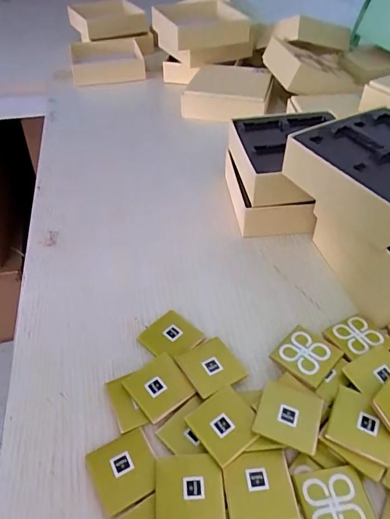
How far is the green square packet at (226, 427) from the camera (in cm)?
24.3
